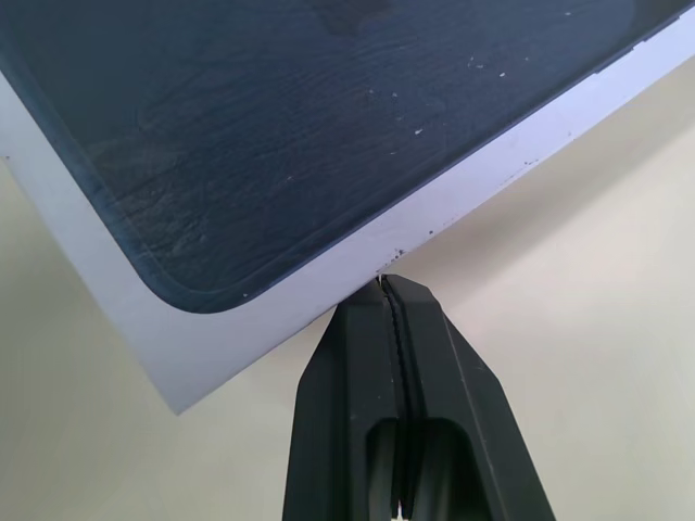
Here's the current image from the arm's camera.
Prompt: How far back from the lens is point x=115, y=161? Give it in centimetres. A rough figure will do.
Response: 9 centimetres

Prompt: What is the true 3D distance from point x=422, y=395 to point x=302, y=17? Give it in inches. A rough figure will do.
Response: 3 inches

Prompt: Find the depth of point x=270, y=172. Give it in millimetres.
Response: 92 millimetres

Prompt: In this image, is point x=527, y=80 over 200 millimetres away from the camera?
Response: nope

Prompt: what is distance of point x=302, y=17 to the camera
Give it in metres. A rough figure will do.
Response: 0.10 metres

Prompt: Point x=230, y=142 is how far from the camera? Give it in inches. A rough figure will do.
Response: 4 inches

